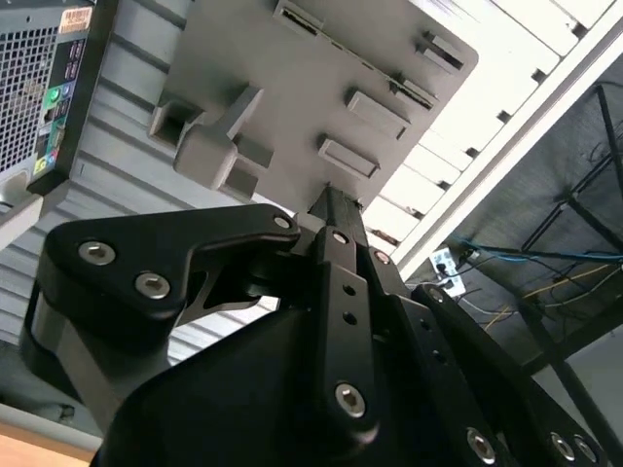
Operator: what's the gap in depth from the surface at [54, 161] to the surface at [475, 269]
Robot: 1.034 m
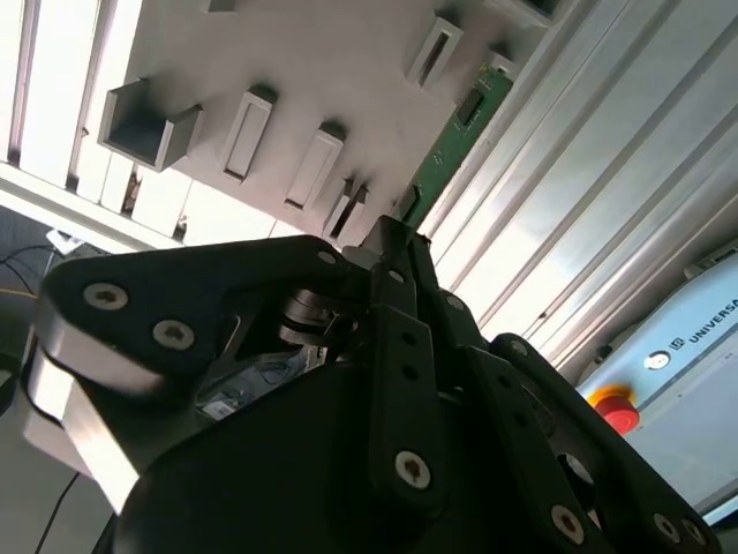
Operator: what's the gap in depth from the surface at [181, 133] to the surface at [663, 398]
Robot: 0.081 m
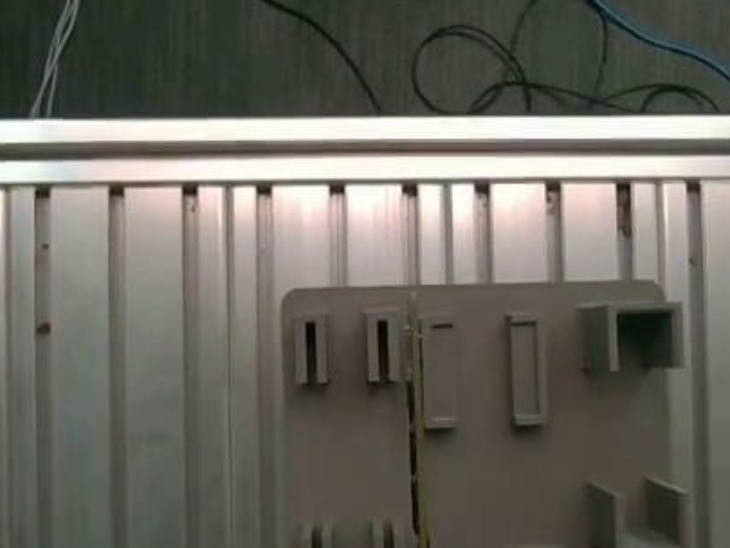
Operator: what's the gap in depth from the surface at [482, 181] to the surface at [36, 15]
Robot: 0.882 m
